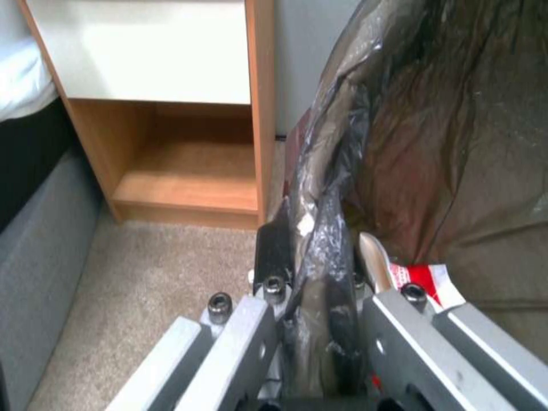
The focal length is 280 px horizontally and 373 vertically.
Give me the depth of the point at (48, 135). A rough figure will do. Use a full sentence.
=> The point at (48, 135) sits 0.56 m from the camera.
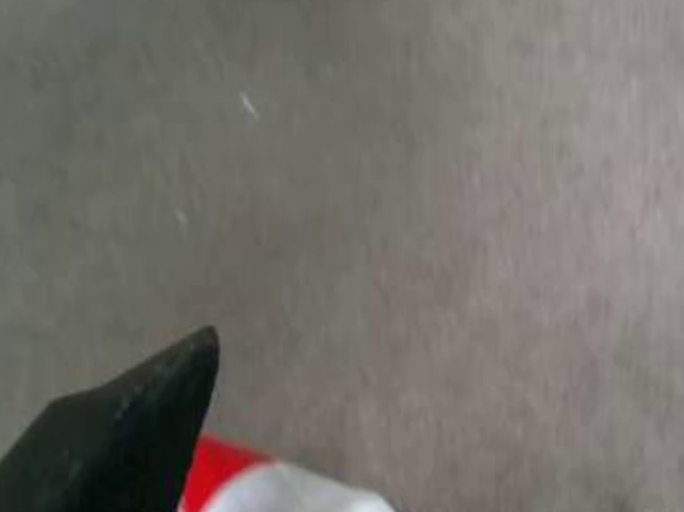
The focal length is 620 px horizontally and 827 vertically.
Give me the depth of the point at (262, 359). A rough figure will do. Use a full sentence.
=> The point at (262, 359) sits 0.23 m from the camera.
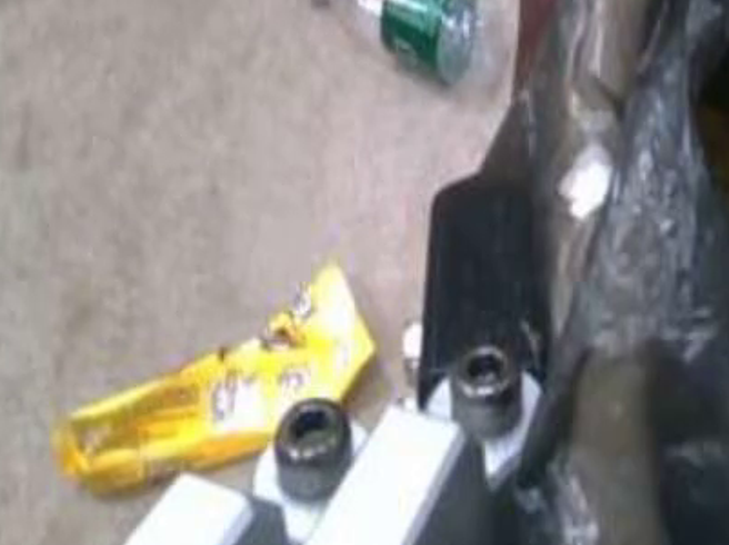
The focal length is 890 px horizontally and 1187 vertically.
Give me the depth of the point at (113, 118). A rough figure will do. Use a full sentence.
=> The point at (113, 118) sits 0.70 m from the camera.
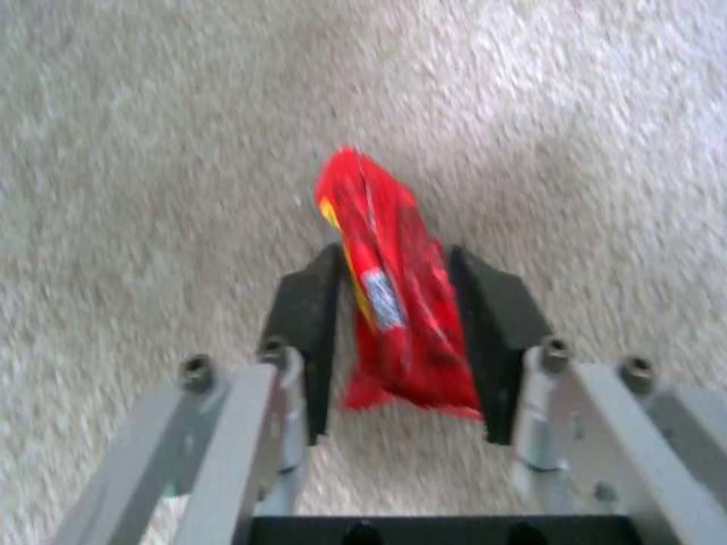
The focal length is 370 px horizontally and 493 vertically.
Give me the depth of the point at (286, 245). A rough figure will do. Use a full sentence.
=> The point at (286, 245) sits 0.13 m from the camera.
